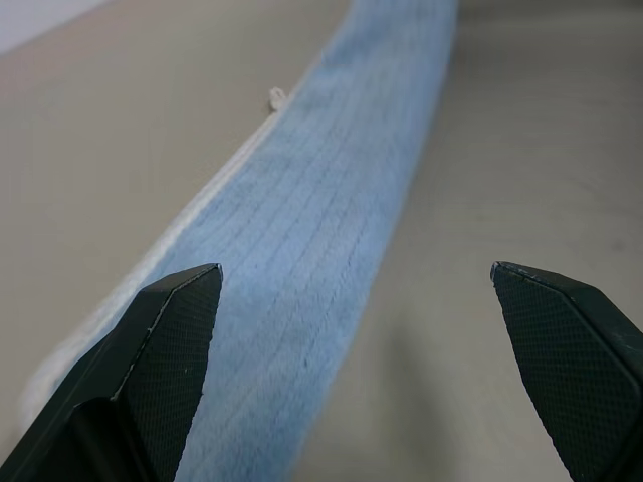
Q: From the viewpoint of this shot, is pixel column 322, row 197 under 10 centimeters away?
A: No
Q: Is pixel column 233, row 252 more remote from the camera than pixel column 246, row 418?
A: Yes
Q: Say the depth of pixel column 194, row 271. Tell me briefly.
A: Around 9.5 centimeters.
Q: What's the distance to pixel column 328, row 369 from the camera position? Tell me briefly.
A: Maybe 14.2 centimeters.
